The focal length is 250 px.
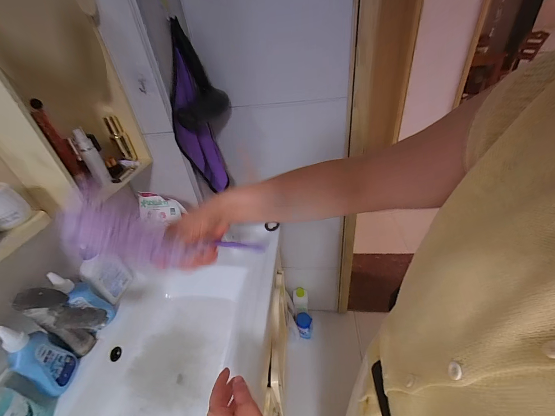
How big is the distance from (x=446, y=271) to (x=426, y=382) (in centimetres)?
10.0

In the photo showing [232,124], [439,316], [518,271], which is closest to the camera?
[518,271]

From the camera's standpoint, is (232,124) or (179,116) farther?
(232,124)

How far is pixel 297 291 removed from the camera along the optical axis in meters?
1.352

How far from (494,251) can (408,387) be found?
0.520ft

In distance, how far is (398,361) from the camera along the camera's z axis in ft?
0.894

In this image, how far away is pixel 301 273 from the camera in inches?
51.68

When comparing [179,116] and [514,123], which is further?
[179,116]

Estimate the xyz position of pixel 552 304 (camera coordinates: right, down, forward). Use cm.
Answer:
(16.2, 5.7, 14.6)

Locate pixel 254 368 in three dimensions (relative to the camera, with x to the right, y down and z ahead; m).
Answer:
(-0.054, 0.382, 0.590)

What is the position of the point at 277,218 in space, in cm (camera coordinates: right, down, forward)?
(0.0, 1.7, 39.2)

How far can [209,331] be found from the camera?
645 millimetres

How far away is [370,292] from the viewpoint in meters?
1.509

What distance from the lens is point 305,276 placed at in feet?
4.334

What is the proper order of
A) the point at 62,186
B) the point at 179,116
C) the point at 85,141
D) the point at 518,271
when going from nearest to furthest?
1. the point at 518,271
2. the point at 62,186
3. the point at 85,141
4. the point at 179,116

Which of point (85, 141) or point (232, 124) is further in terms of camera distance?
point (232, 124)

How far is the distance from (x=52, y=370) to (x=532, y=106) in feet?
2.517

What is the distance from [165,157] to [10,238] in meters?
0.393

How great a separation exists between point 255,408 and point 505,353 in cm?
26.7

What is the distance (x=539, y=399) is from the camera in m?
0.140

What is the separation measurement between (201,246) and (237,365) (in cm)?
41.1

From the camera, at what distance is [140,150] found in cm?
70.4

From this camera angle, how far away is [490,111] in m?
0.199
